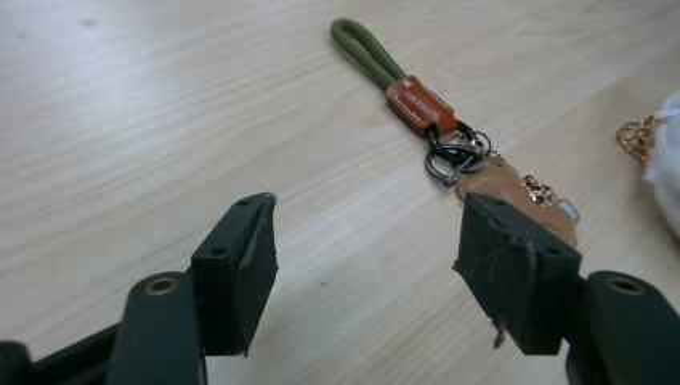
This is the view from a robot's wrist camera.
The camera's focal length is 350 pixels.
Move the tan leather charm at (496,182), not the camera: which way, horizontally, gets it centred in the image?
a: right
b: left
b
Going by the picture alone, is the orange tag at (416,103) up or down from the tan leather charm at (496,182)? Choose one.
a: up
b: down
a
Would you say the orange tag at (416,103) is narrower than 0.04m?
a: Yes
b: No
a
